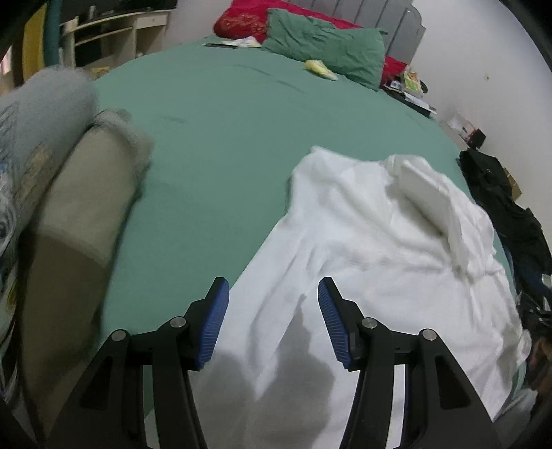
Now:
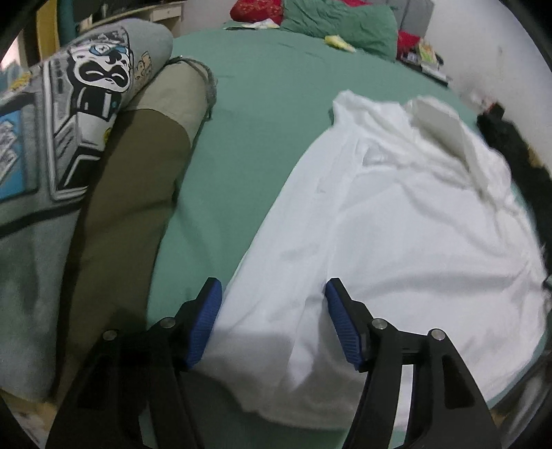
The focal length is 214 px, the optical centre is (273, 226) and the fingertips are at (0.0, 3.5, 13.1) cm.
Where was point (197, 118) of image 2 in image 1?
[116, 218]
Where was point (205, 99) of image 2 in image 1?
[132, 179]
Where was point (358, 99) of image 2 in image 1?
[329, 162]
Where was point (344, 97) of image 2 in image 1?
[309, 162]
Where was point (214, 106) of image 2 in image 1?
[147, 175]
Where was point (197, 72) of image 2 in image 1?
[121, 141]
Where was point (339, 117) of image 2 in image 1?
[298, 197]
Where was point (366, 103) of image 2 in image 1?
[337, 170]
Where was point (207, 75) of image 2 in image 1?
[134, 145]
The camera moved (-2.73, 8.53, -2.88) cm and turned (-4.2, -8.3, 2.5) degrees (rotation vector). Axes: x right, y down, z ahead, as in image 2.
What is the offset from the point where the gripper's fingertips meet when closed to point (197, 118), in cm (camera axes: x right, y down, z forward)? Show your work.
In image 1: (116, 218)
Lens distortion: too large to triangulate
Depth ≈ 14.4 cm
Right of the camera ≈ -5.9 cm
Down from the camera ≈ -8.3 cm
From the fingertips = (right, down, depth) − fingertips = (-5.9, -8.3, 14.4) − (0.0, 3.5, 13.1) = (-5.9, -11.8, 1.3) cm
Between the fingers? no
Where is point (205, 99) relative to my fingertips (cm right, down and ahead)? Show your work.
In image 1: (132, 179)
Lens distortion: too large to triangulate
Depth ≈ 16.0 cm
Right of the camera ≈ -6.1 cm
Down from the camera ≈ -11.3 cm
From the fingertips = (right, down, depth) − fingertips = (-6.1, -11.3, 16.0) − (0.0, 3.5, 13.1) = (-6.1, -14.8, 2.9) cm
Between the fingers? no
